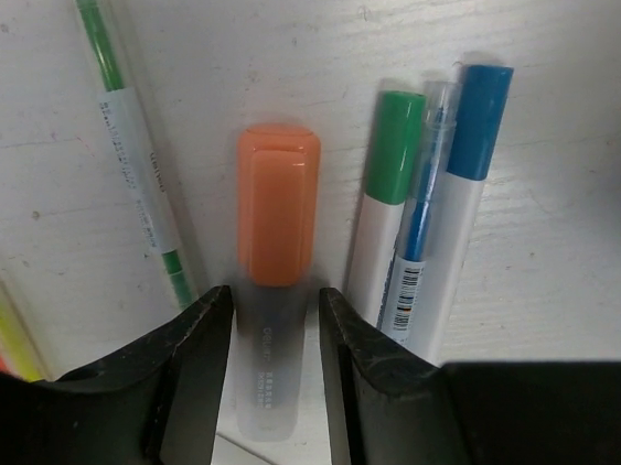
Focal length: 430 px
Width of the orange-capped marker at (279,154) please. (in mm)
20
Find the distance between the orange-capped marker at (279,154) and the camera. (in mm)
115
If I'm looking through this camera, how far away is the pale blue pen at (441,94) (mm)?
122
